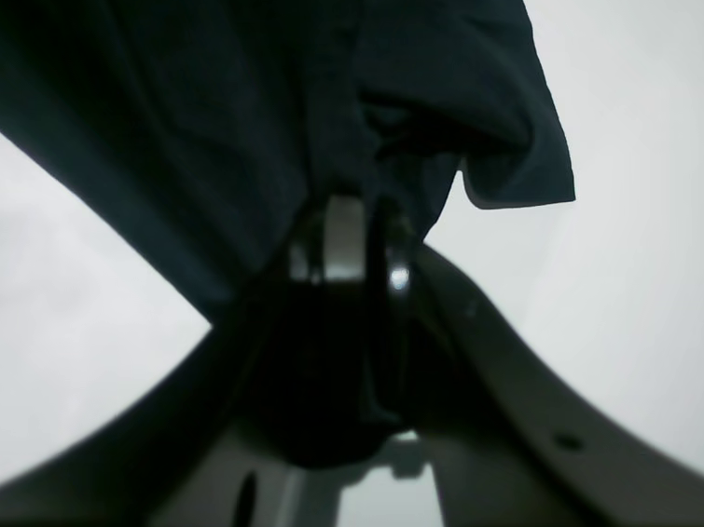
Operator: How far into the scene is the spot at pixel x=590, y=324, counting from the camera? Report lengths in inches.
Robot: Roughly 13.7 in.
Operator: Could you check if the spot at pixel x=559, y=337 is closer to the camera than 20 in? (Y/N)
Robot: Y
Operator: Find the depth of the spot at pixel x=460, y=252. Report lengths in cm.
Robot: The camera is 30.7 cm from the spot at pixel x=460, y=252.
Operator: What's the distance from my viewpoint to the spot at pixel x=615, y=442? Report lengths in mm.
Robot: Close to 57 mm.
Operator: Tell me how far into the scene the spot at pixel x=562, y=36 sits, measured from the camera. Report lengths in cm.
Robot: Its depth is about 32.7 cm.
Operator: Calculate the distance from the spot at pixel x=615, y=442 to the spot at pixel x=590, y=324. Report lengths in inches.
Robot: I get 12.7 in.
